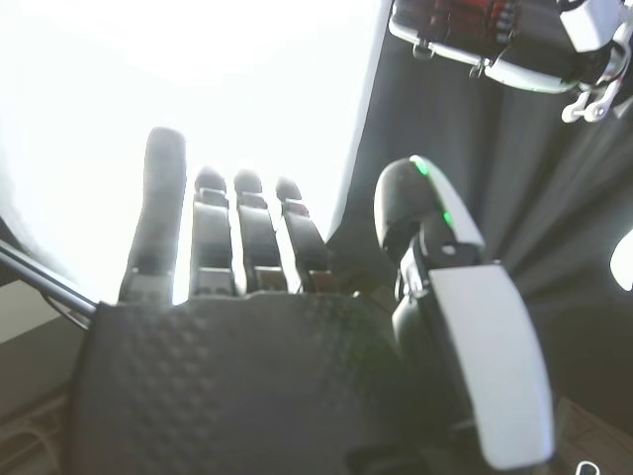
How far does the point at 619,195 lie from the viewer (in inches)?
29.04

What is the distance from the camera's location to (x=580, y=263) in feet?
2.847

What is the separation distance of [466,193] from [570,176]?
286 mm

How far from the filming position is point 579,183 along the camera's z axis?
789 mm

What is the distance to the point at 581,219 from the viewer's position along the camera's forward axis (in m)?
0.819

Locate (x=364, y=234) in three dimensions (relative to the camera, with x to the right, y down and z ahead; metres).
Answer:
(0.203, -0.093, 1.386)

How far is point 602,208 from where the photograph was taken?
0.775 metres

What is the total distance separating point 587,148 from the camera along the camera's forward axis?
746 millimetres

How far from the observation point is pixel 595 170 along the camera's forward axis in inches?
29.60

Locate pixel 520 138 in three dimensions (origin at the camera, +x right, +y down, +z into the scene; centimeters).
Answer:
(55.9, -32.3, 84.5)

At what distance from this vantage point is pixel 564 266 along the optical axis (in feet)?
2.953

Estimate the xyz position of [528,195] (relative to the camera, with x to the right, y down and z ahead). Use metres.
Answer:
(0.608, -0.173, 0.889)

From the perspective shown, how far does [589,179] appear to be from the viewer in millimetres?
769
